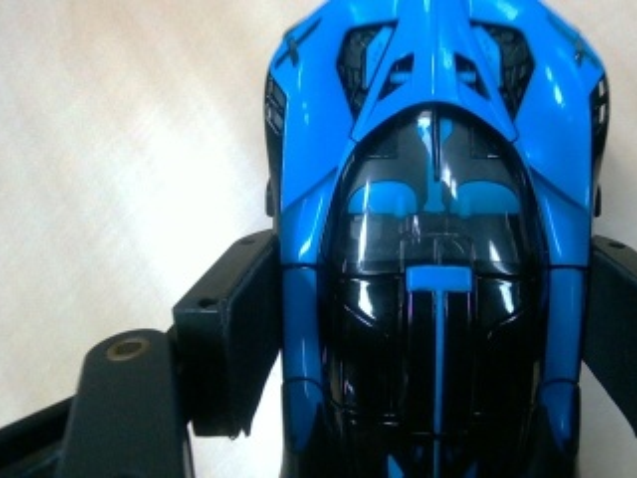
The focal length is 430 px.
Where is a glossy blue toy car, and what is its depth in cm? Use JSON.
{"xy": [436, 98], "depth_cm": 7.8}
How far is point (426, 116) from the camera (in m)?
0.077
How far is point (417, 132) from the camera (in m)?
0.077
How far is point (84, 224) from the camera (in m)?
0.131
